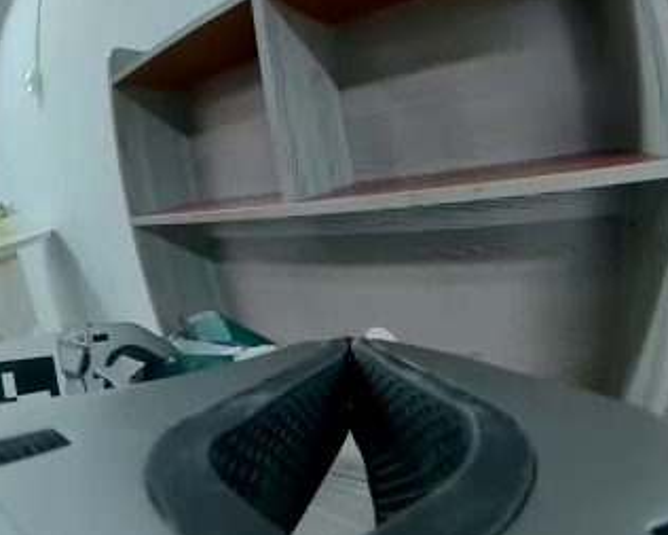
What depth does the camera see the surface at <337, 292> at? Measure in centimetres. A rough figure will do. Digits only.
46
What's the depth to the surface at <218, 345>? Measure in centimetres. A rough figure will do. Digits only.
32
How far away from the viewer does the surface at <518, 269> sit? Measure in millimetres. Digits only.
328
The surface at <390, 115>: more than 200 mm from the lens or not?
Yes
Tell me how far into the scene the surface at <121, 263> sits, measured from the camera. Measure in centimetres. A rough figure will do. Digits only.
81
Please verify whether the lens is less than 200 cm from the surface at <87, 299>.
Yes
